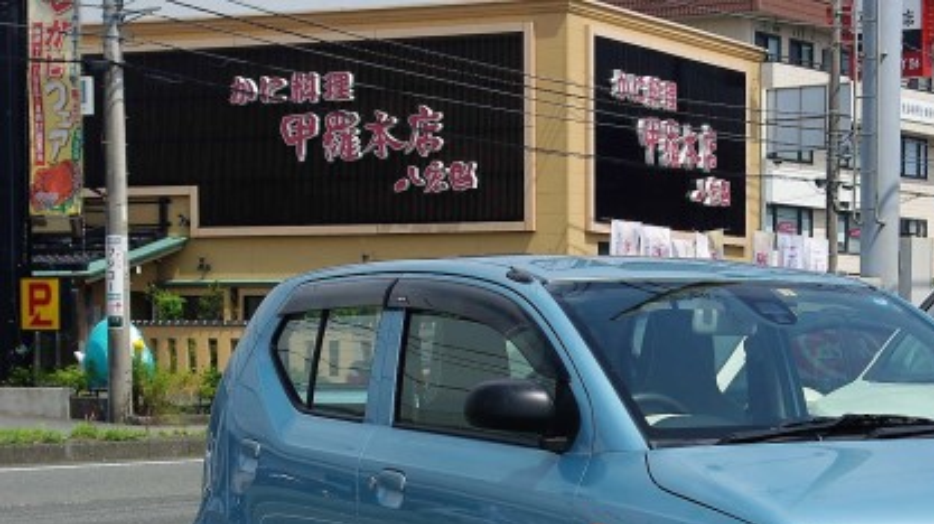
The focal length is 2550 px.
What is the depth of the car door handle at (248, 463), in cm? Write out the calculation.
Opposite edges: (252, 439), (240, 493)
True size: about 15.6 cm
Size in pixels = sqrt((252 - 240)^2 + (493 - 439)^2) = 55 px
Distance = focal length * true size / size in pixels = 2550 * 15.6 / 55 = 723.3 cm
